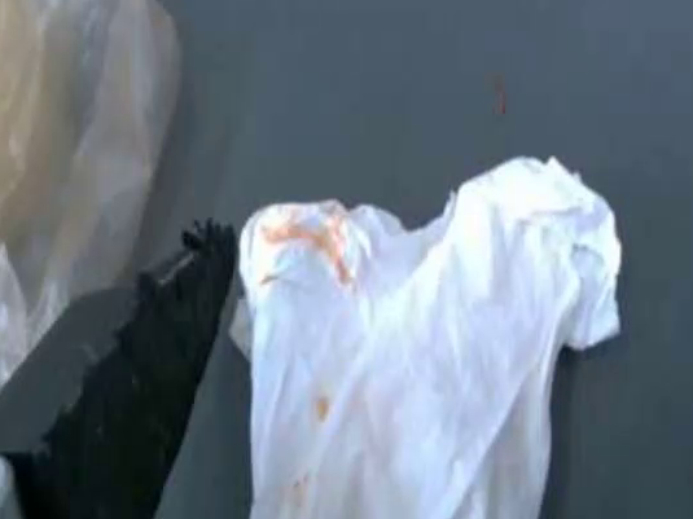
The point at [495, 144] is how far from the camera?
12.4 centimeters.
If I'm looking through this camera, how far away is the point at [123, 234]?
12.4 centimeters.
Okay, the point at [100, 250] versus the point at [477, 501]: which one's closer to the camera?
The point at [477, 501].
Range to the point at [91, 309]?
9.5 centimeters.
